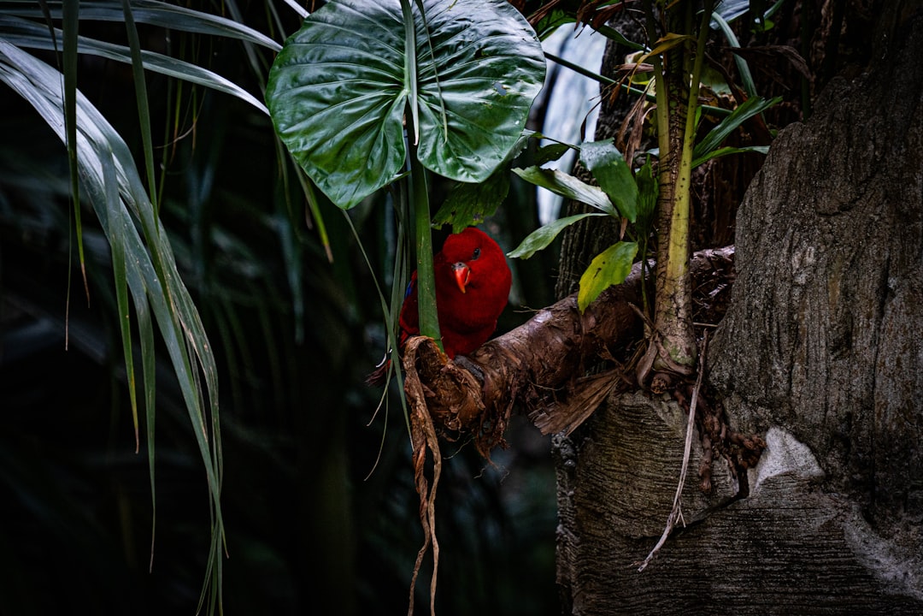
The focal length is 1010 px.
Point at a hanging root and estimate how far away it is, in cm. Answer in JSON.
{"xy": [684, 468], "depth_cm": 98.0}
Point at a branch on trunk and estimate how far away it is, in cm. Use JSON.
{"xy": [542, 362], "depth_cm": 104.8}
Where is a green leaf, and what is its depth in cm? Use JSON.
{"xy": [479, 194], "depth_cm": 101.9}
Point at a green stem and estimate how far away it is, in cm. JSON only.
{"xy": [424, 247], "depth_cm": 87.3}
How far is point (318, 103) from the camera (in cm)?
87.4
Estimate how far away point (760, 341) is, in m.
0.970
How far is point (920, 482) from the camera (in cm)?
90.0
